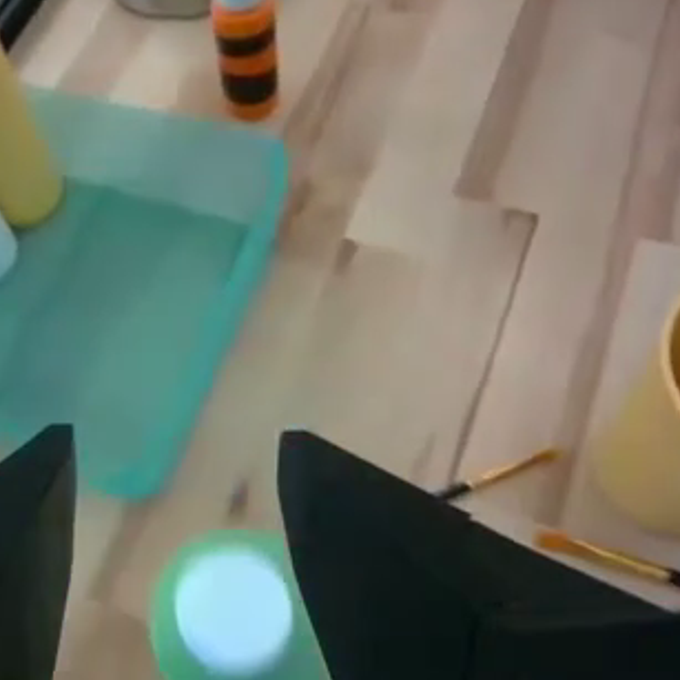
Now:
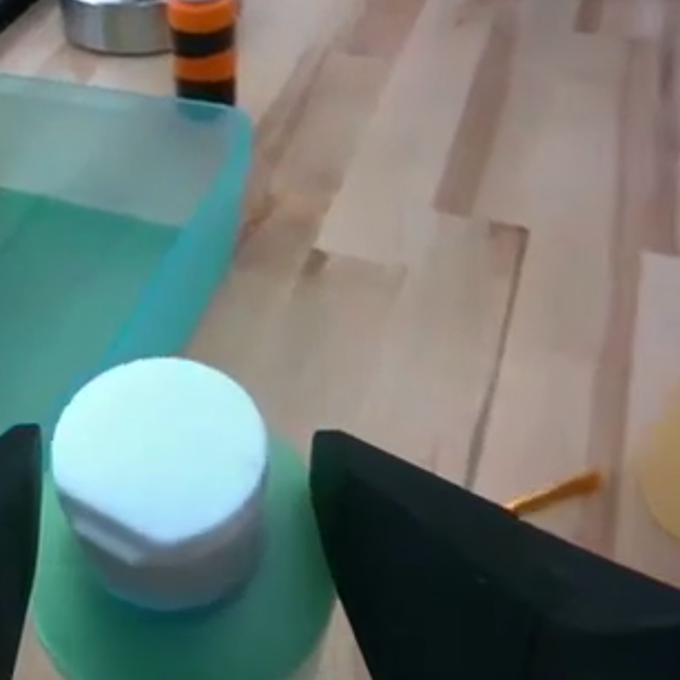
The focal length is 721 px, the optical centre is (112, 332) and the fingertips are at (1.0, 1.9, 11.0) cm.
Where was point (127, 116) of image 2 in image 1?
[177, 125]
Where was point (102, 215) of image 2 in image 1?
[160, 207]
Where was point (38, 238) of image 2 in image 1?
[106, 230]
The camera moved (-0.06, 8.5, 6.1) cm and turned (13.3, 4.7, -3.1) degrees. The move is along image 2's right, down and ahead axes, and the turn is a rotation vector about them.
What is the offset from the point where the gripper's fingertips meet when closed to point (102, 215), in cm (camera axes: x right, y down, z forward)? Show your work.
In image 1: (160, 207)
Lens distortion: small
With the camera's turn undone = (160, 207) rotated by (-13.3, -4.7, 3.1) degrees = (102, 377)
Shift in y = 377 − 215 = 162 px
Pixels from centre = 377 − 332 = 45 px
Depth = (focal length × move down − pixels from centre × move ahead) / shift = (721 × 8.5 − 45 × 6.1) / 162 = (6128.5 − 274.5) / 162 = 5854 / 162 = 36.1 cm
Right of the camera = (x − centre x) × depth / focal length = (102 − 112) × 36.1 / 721 = -0.5 cm
Down from the camera = (y − centre y) × depth / focal length = (215 − 332) × 36.1 / 721 = -5.9 cm
From the fingertips = (right, down, depth) − fingertips = (-0.5, -5.9, 36.1) − (1.0, 1.9, 11.0) = (-1.5, -7.8, 25.1) cm
Is that point where the fingertips would close? no
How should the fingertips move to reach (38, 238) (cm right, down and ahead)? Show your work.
In image 1: (106, 230)
Lens distortion: small
With the camera's turn undone = (106, 230) rotated by (-13.3, -4.7, 3.1) degrees = (48, 396)
Shift in y = 396 − 238 = 158 px
Pixels from centre = 396 − 332 = 64 px
Depth = (focal length × move down − pixels from centre × move ahead) / shift = (721 × 8.5 − 64 × 6.1) / 158 = (6128.5 − 390.4) / 158 = 5738.1 / 158 = 36.3 cm
Right of the camera = (x − centre x) × depth / focal length = (38 − 112) × 36.3 / 721 = -3.7 cm
Down from the camera = (y − centre y) × depth / focal length = (238 − 332) × 36.3 / 721 = -4.7 cm
From the fingertips = (right, down, depth) − fingertips = (-3.7, -4.7, 36.3) − (1.0, 1.9, 11.0) = (-4.7, -6.6, 25.3) cm
Is that point where the fingertips would close? no
